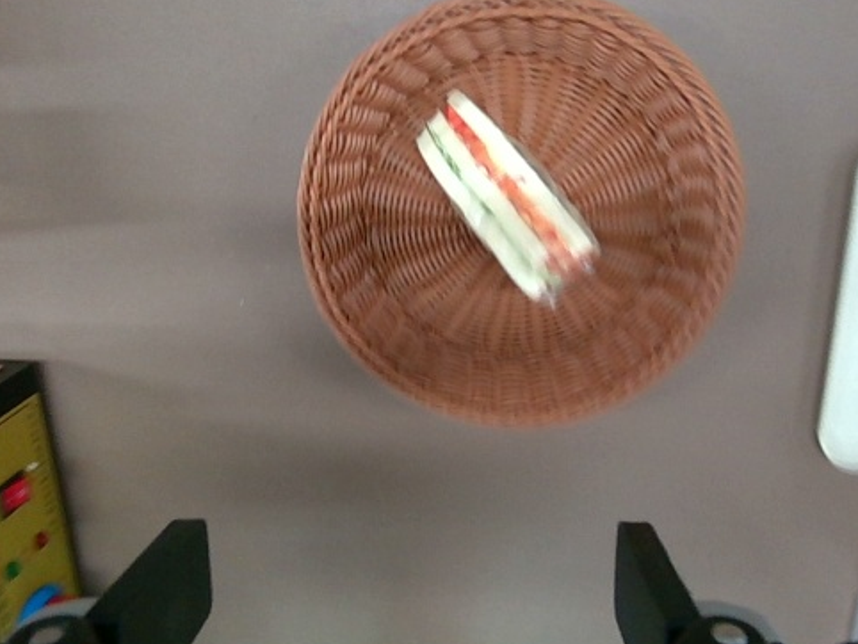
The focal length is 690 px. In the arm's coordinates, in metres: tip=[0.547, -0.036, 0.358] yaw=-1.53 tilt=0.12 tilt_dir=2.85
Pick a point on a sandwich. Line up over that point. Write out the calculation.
Sandwich: at (508, 216)
Where the gripper would land: (469, 245)
Gap right in the image ≈ 0.026 m
Gap up in the image ≈ 0.035 m
Image right, in the arm's axes = (cos(yaw), sin(yaw)) = (cos(-1.53), sin(-1.53)) = (0.041, -0.999)
Image up, in the arm's axes = (-sin(yaw), cos(yaw)) = (0.999, 0.041)
Move = gap right × image right + gap up × image up = 0.026 × (0.041, -0.999) + 0.035 × (0.999, 0.041) = (0.036, -0.025) m
Target = tip + move = (0.547, -0.036) + (0.036, -0.025) = (0.583, -0.061) m
Distance to move = √(0.036² + (-0.025)²) = 0.044 m
Lined up already (within 0.02 m)? 0.044 ≥ 0.02, so no
